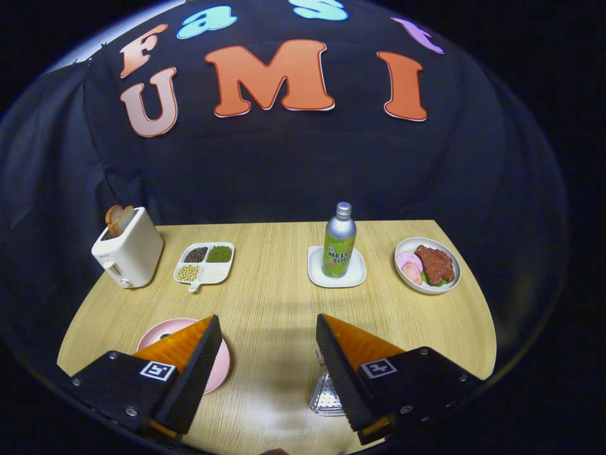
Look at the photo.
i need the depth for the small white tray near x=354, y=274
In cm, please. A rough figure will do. The small white tray near x=354, y=274 sits about 46 centimetres away.
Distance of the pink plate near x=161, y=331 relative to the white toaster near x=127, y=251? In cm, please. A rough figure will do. Close to 23 centimetres.
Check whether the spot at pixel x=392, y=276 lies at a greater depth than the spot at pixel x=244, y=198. no
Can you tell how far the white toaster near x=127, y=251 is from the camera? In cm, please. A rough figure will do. Its depth is about 36 centimetres.
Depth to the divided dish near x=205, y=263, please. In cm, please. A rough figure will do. Maybe 50 centimetres.
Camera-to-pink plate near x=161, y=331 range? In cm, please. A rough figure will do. The pink plate near x=161, y=331 sits about 30 centimetres away.
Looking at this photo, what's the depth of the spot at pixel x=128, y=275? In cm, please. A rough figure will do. Roughly 37 centimetres.
